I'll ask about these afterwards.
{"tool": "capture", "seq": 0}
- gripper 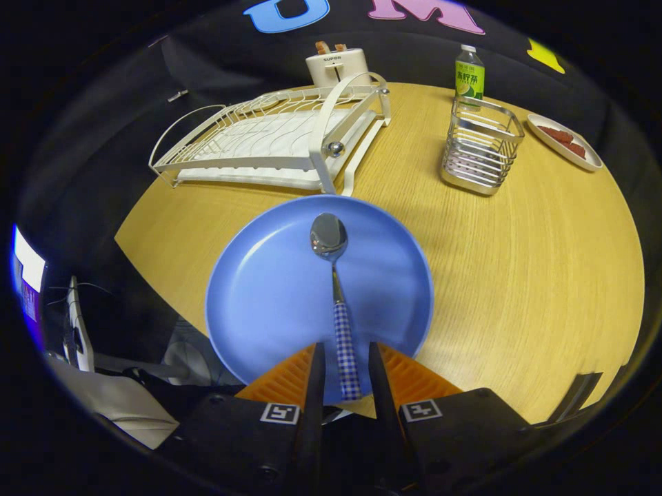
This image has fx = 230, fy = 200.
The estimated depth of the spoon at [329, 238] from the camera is 7 in.
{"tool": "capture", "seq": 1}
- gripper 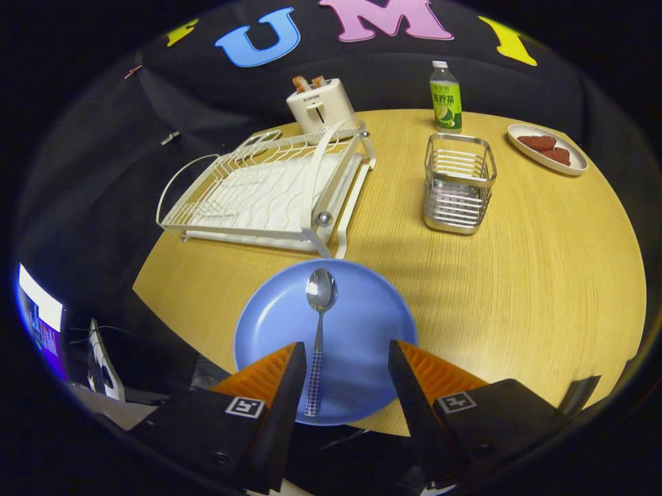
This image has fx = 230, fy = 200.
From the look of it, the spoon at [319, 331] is 8 in from the camera.
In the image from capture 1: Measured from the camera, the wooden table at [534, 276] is 6 in away.
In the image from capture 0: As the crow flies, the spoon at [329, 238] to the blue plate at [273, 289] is 3 in.
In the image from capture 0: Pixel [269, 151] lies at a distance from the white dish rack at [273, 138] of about 2 in.
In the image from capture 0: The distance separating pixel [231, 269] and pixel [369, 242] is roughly 5 in.
